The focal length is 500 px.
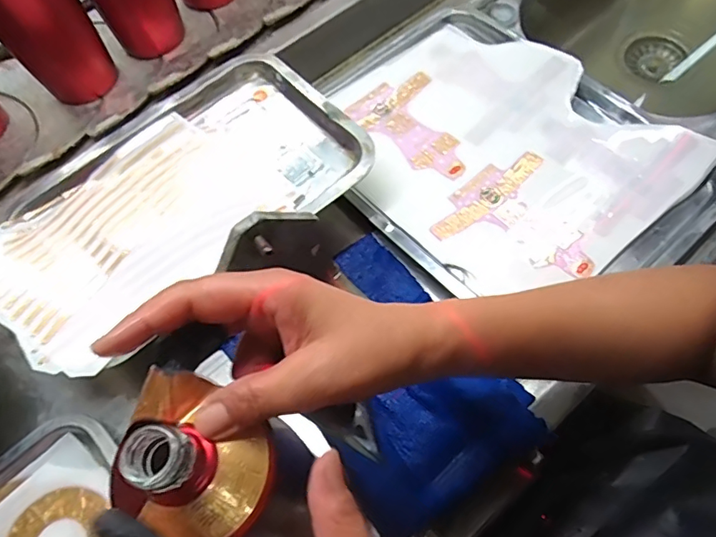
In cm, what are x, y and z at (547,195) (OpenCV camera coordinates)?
(18.6, -7.1, 48.2)

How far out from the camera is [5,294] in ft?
1.38

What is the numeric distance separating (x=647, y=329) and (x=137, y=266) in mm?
391

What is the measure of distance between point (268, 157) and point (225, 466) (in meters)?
0.33

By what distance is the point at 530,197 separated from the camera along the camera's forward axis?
47.9 centimetres

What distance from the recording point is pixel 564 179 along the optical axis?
48.8 cm

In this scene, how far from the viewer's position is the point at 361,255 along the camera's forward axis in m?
0.47

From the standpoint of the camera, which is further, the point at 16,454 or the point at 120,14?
the point at 120,14

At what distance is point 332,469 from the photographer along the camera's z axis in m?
0.23

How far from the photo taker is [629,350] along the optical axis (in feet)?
0.95

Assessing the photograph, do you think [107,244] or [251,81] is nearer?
[107,244]

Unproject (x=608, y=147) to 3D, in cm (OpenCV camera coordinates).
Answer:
(25.7, -12.3, 50.2)

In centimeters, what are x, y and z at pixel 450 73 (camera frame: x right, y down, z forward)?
(10.4, -21.4, 56.4)

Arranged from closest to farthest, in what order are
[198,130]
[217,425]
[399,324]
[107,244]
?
[217,425]
[399,324]
[107,244]
[198,130]

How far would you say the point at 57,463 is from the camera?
0.41 meters

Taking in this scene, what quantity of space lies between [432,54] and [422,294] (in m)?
0.30

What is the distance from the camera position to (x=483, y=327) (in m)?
0.27

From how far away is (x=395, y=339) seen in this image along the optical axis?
0.781 ft

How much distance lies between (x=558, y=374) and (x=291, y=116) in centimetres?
35.0

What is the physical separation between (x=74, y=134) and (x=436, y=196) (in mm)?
385

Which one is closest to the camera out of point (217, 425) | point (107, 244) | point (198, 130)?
point (217, 425)

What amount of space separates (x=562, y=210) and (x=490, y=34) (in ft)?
0.84

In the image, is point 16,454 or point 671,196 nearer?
point 16,454
